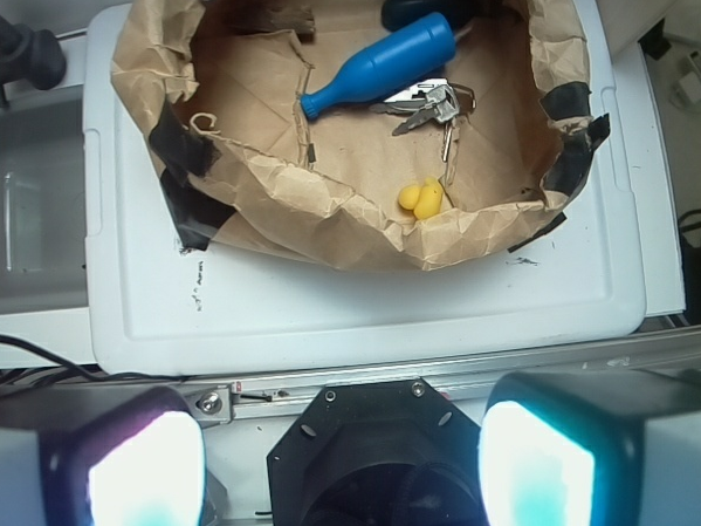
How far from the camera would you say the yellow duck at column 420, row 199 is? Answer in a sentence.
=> From where the picture was taken, the yellow duck at column 420, row 199 is about 263 millimetres away.
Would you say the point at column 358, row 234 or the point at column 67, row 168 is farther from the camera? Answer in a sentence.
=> Between the point at column 358, row 234 and the point at column 67, row 168, the greater distance from the camera belongs to the point at column 67, row 168.
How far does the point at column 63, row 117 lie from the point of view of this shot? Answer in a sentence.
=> The camera depth at the point at column 63, row 117 is 281 millimetres.
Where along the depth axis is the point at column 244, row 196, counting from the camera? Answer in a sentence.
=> Relative to the camera, the point at column 244, row 196 sits at a depth of 175 millimetres.
